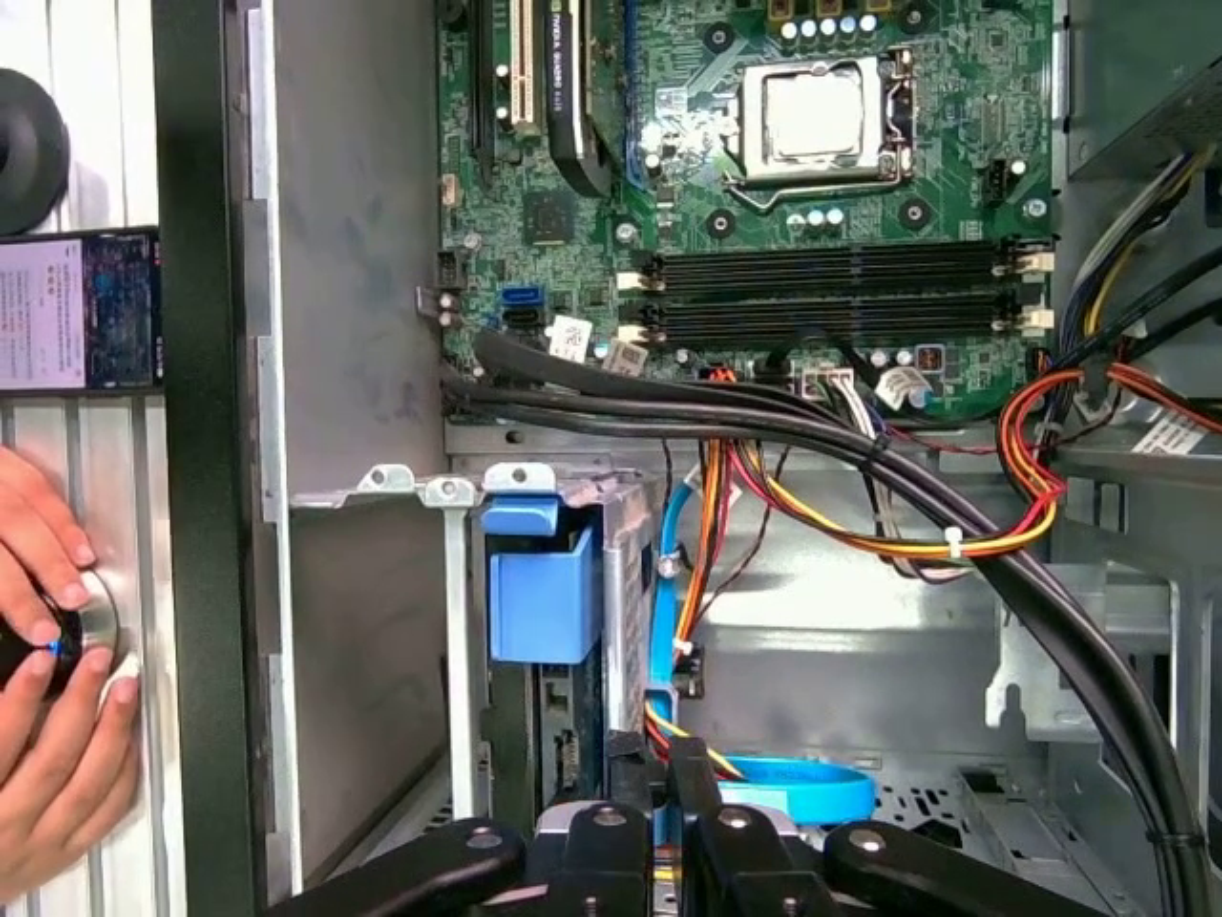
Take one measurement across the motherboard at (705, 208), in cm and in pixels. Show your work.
Actual size ~ 24.6 cm
Edges: (442, 208), (1051, 208)
Size in pixels = 1051 - 442 = 609 px
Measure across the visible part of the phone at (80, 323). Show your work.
Actual size ~ 7.8 cm
Edges: (78, 233), (82, 392)
Size in pixels = sqrt((82 - 78)**2 + (392 - 233)**2) = 159 px
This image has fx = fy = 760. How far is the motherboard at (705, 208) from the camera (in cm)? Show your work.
Depth = focal length * actual size / size in pixels = 760 * 24.6 / 609 = 30.7 cm
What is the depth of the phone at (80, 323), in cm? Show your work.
Depth = focal length * actual size / size in pixels = 760 * 7.8 / 159 = 37.3 cm
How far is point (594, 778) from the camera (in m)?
0.192
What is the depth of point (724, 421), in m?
0.245
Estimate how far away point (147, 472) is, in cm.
38.2
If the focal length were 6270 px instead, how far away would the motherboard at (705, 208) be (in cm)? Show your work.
Depth = focal length * actual size / size in pixels = 6270 * 24.6 / 609 = 253.3 cm
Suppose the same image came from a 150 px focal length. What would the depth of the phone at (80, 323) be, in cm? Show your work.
Depth = focal length * actual size / size in pixels = 150 * 7.8 / 159 = 7.4 cm
